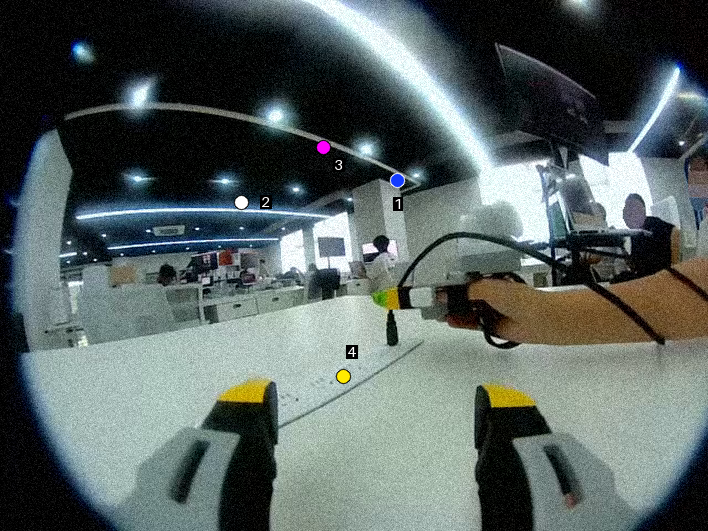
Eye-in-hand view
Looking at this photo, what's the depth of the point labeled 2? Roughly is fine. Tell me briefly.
4.6 m from the camera.
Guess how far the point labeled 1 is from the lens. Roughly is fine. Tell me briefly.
4.8 m from the camera.
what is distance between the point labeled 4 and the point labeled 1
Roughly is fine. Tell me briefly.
roughly 5.1 m
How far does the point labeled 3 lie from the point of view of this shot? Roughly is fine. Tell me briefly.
Roughly 3.3 m from the viewpoint.
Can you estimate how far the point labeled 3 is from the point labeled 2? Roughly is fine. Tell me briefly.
2.6 m
